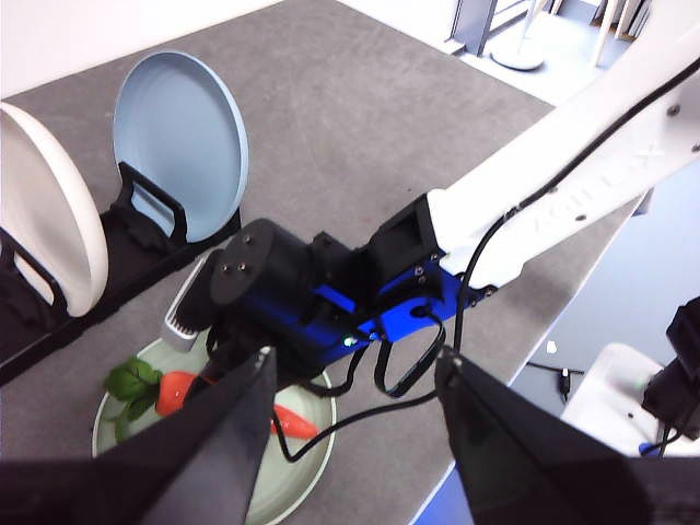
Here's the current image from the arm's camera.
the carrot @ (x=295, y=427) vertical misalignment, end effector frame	21.9 centimeters down
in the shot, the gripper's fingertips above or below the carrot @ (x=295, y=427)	above
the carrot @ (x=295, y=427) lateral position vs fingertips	5.5 centimeters left
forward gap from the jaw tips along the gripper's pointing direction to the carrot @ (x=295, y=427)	24.7 centimeters
